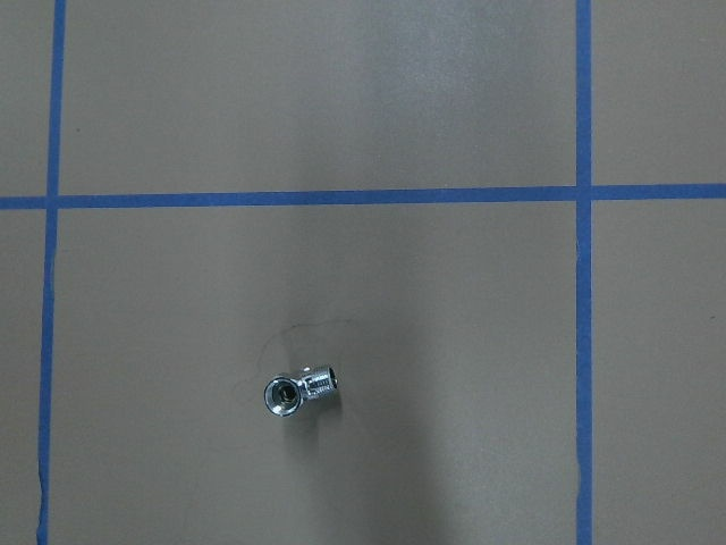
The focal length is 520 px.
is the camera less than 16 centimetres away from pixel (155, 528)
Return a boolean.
false
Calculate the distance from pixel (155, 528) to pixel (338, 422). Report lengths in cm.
16.4
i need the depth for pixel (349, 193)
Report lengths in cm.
38.4
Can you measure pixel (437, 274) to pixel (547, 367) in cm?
9.9
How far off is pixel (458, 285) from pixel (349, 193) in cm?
10.3
